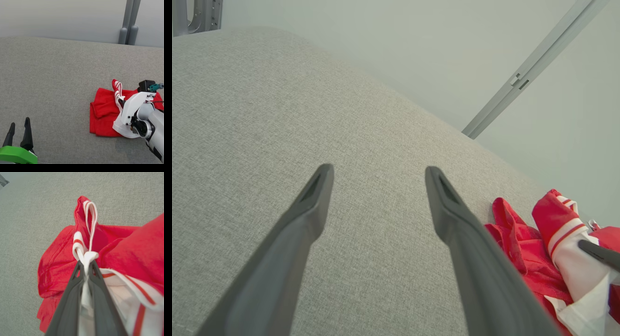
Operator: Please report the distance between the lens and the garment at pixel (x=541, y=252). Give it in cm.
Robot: 29.4
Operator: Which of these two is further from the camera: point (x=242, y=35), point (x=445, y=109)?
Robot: point (x=445, y=109)
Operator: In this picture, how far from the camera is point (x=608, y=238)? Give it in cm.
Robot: 27.7
